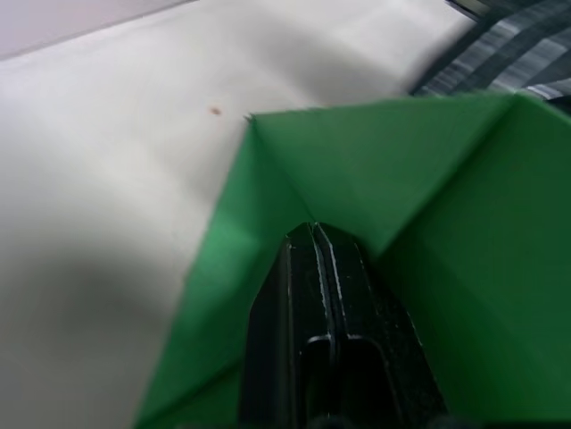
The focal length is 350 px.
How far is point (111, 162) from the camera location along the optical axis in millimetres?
99

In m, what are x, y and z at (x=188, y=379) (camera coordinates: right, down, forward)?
(-0.021, 0.036, 0.076)

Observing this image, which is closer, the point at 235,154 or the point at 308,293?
the point at 308,293

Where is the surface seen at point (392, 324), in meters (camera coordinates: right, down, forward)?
(0.018, 0.019, 0.060)

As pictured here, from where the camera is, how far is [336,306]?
0.203 ft

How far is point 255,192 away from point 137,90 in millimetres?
54

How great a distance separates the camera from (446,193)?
61mm

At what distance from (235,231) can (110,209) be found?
34 millimetres

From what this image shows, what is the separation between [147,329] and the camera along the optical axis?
0.08 meters

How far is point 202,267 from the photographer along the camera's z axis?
92 mm

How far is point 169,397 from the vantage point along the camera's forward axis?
74 mm

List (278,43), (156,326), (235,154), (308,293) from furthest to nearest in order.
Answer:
(278,43)
(235,154)
(156,326)
(308,293)

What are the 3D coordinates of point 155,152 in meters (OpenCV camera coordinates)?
(-0.039, -0.018, 0.104)

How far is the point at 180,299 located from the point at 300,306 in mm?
39

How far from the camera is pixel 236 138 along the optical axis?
11.3 centimetres

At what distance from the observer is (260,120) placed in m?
0.11

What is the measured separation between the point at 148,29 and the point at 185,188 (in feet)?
0.25

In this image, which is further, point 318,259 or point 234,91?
point 234,91

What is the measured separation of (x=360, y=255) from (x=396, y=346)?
0.065ft

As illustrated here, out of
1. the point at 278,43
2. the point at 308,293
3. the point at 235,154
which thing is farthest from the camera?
the point at 278,43

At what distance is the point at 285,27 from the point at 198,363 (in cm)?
15.1

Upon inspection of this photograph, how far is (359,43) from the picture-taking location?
176 mm

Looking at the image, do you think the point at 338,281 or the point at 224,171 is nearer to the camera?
the point at 338,281
